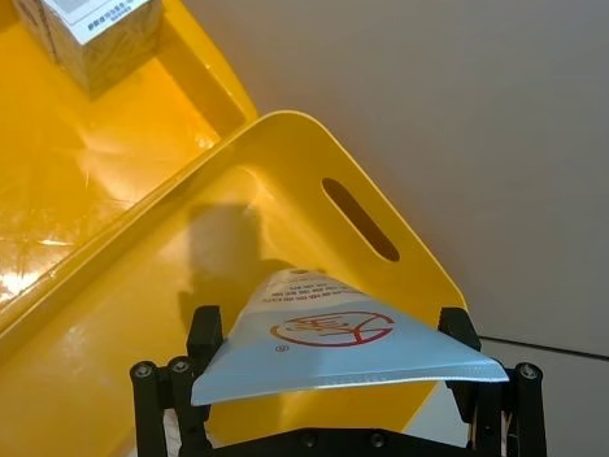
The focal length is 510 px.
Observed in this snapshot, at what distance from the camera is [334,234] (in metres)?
0.415

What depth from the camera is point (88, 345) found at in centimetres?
37.1

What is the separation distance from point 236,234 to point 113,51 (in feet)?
0.536

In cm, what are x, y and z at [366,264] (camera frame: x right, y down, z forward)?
(5.0, 2.9, 41.2)

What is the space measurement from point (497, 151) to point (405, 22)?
0.246ft

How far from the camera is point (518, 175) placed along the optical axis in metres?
0.246

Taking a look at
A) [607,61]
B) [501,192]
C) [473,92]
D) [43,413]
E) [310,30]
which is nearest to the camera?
[607,61]

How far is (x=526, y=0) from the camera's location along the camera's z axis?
7.20 inches

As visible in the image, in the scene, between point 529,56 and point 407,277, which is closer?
point 529,56

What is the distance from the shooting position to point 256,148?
0.384 meters

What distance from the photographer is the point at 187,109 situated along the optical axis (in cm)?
40.4

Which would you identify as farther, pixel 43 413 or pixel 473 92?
pixel 43 413

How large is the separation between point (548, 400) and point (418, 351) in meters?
0.291

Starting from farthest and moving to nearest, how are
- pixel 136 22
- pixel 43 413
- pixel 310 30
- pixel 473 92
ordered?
pixel 43 413, pixel 136 22, pixel 310 30, pixel 473 92

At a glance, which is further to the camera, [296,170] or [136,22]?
[296,170]

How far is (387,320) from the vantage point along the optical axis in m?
0.165

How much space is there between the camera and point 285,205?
1.396 feet

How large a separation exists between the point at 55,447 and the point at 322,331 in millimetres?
298

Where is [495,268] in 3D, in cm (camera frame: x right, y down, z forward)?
(11.7, 2.4, 31.4)

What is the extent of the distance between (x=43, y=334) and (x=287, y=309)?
0.254 m

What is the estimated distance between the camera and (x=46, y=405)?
36.0cm

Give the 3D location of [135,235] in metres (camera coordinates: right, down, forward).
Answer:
(-0.120, 0.005, 0.363)

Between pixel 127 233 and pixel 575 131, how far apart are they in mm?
247
